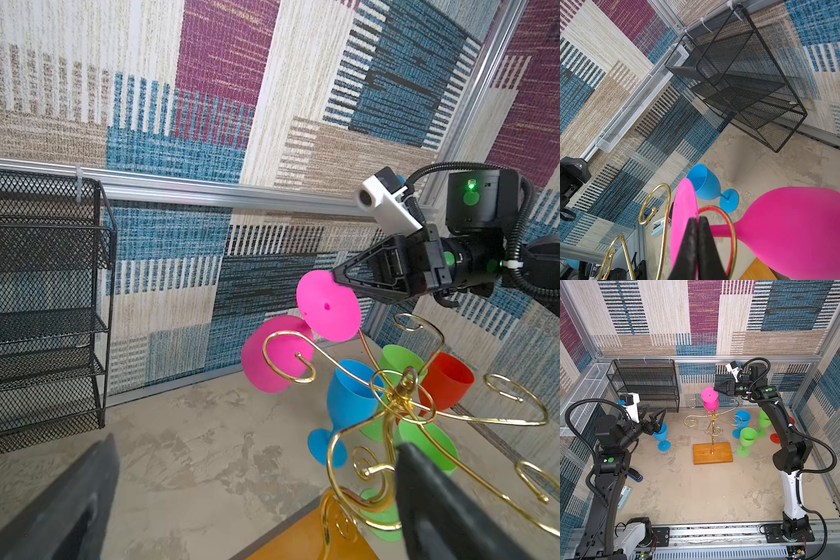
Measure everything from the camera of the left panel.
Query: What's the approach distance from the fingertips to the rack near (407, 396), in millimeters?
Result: 151
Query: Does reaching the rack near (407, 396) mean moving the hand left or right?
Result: right
